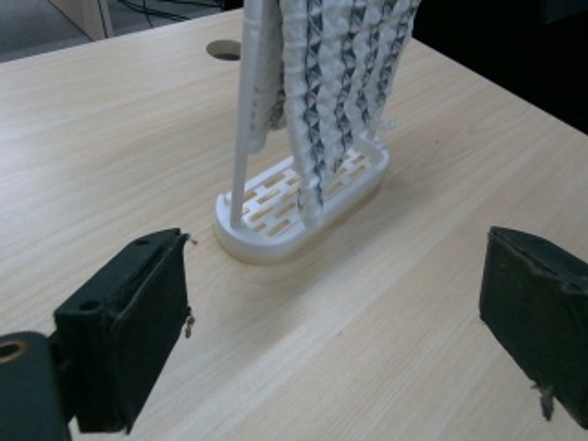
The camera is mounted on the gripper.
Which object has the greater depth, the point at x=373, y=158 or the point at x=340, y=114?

The point at x=373, y=158.

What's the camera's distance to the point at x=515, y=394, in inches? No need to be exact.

Approximately 10 in.

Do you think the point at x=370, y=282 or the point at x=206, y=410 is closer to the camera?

The point at x=206, y=410.

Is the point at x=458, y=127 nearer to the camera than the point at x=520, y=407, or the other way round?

The point at x=520, y=407.

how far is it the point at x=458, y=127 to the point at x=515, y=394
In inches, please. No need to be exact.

Approximately 11 in.

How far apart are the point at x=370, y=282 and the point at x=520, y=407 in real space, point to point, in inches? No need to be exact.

Approximately 5 in.

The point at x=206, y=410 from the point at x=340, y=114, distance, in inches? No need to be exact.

Approximately 7 in.

